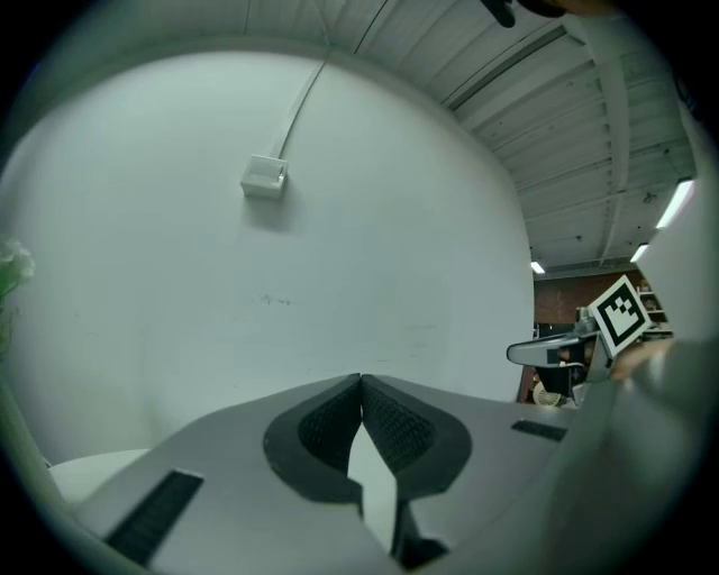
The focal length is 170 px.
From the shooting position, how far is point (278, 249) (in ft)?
1.094

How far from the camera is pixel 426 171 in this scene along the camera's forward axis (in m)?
0.554

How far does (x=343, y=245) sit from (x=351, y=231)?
43 millimetres

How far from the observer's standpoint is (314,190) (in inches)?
14.66

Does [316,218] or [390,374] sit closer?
[316,218]

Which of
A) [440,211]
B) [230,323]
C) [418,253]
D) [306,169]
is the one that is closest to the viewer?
[230,323]

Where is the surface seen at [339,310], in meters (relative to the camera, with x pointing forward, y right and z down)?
(0.380, -0.044, 0.049)

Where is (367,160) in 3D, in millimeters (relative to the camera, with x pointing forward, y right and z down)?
(445, 26, -394)

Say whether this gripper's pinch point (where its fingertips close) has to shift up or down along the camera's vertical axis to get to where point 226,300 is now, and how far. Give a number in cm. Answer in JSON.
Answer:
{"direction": "up", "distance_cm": 3.0}

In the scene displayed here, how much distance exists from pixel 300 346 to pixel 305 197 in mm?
341

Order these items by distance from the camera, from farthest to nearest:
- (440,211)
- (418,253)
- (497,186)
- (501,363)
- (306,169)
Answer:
(497,186) → (501,363) → (440,211) → (418,253) → (306,169)

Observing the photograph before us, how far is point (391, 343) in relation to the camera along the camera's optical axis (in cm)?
43.1

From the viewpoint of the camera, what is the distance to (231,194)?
11.55 inches

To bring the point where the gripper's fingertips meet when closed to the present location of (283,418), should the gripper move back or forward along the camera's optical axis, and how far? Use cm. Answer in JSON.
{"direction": "back", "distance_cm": 5.3}

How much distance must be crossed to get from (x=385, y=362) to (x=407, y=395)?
0.371 metres

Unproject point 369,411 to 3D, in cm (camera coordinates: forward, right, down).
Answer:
(9.4, 0.6, 7.8)

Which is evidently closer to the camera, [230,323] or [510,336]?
[230,323]

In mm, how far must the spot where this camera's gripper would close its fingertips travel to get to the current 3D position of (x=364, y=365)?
315

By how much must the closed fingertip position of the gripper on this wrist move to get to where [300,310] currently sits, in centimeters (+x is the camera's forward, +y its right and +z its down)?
(23.5, -13.2, -0.8)

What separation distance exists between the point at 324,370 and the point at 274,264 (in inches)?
9.98

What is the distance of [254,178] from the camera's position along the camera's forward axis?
0.907 feet

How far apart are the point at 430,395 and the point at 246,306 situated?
0.345 metres

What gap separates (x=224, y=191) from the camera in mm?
285

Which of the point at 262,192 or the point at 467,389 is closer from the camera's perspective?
the point at 262,192

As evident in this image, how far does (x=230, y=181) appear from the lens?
0.291 metres

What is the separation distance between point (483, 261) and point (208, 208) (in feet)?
3.202

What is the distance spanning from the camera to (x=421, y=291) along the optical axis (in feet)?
1.597
